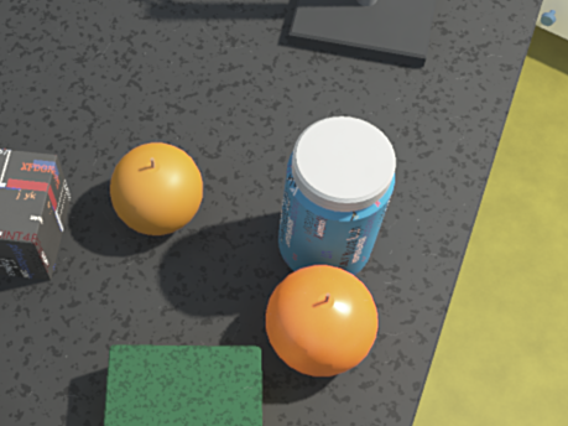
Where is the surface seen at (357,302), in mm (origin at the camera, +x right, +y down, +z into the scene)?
(46, 57, 547)

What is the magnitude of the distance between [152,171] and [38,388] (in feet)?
0.56

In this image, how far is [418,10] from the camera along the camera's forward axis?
2.391ft

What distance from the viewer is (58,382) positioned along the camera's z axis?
1.878 feet

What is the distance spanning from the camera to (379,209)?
0.54 metres

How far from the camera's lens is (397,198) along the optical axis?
65.8 centimetres

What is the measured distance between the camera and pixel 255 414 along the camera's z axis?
532mm

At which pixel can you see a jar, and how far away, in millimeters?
(335, 195), 516 millimeters

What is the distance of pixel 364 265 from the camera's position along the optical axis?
2.041 ft

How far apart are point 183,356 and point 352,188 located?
15.3 cm

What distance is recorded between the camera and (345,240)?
1.824 feet

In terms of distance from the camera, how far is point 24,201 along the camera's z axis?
0.57 metres

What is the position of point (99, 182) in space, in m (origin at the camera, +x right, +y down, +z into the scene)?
(-0.143, -0.024, 0.649)
